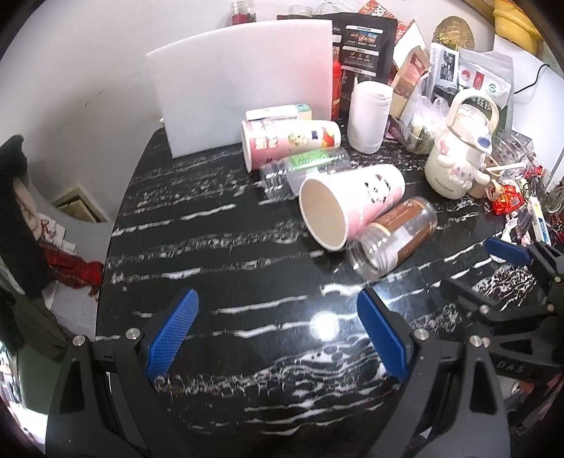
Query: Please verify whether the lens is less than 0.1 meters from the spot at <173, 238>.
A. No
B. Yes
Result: A.
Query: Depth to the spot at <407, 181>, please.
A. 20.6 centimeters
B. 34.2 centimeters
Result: B.
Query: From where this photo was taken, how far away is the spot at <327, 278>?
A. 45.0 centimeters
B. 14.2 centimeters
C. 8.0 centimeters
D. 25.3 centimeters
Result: D.
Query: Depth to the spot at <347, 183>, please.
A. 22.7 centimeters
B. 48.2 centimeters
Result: A.
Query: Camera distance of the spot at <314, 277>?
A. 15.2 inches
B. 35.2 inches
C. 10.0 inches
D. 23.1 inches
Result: C.
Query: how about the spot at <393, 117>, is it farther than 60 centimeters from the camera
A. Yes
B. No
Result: B.
